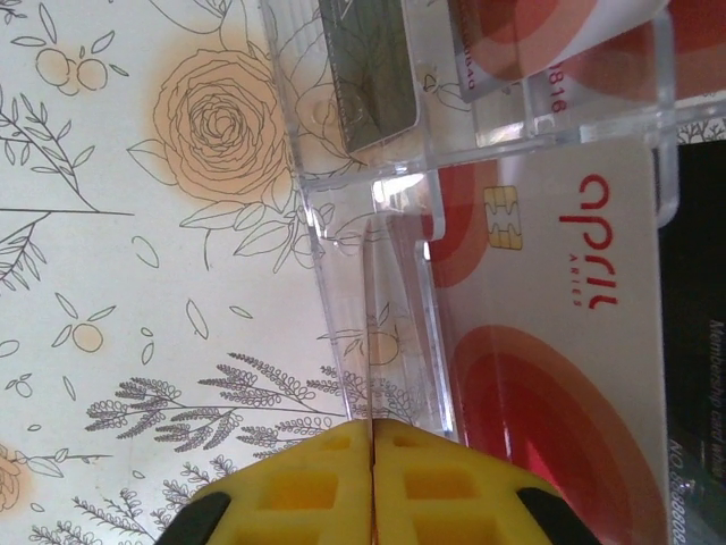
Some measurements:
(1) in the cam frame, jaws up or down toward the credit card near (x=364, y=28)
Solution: up
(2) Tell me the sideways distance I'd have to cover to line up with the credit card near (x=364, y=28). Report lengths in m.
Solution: 0.001 to the left
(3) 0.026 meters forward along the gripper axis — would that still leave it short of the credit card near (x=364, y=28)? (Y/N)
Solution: Y.
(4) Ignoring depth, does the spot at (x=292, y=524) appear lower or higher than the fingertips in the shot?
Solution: Lower.
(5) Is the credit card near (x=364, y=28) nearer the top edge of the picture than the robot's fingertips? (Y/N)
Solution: Y.
